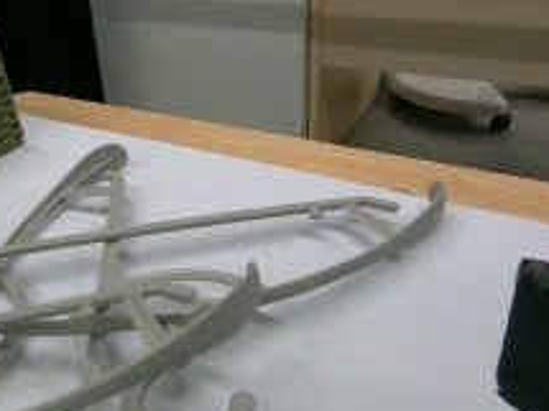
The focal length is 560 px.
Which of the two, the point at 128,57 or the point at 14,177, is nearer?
the point at 14,177

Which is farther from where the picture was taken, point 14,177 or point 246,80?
point 246,80

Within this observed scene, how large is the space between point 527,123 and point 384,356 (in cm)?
176.6

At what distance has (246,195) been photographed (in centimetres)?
45.6

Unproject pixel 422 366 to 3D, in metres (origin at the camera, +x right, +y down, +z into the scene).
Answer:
(0.076, 0.085, 0.303)

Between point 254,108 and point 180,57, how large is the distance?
0.873 ft

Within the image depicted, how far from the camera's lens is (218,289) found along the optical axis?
1.169ft

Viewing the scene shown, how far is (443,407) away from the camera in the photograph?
282 millimetres

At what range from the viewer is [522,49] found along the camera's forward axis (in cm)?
135.4

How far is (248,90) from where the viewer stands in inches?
64.25

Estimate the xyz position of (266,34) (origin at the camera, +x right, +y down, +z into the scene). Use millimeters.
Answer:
(-27, -456, 1533)

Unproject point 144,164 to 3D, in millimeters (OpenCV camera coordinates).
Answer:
(-121, -38, 505)

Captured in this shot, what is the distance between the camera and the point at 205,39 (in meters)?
1.591

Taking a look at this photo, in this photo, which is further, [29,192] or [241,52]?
[241,52]

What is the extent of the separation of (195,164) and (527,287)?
1.410 ft

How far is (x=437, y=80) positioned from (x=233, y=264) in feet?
5.568

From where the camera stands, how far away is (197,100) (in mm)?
1698

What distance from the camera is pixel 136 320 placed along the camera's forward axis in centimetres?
30.1

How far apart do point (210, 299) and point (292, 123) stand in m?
1.334

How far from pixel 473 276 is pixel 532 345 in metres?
0.289

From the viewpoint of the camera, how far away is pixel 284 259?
0.383 metres

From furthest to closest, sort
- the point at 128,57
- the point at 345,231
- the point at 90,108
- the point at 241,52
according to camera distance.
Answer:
the point at 128,57
the point at 241,52
the point at 90,108
the point at 345,231

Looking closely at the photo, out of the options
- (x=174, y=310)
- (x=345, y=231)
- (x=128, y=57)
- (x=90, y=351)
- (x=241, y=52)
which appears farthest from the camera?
(x=128, y=57)
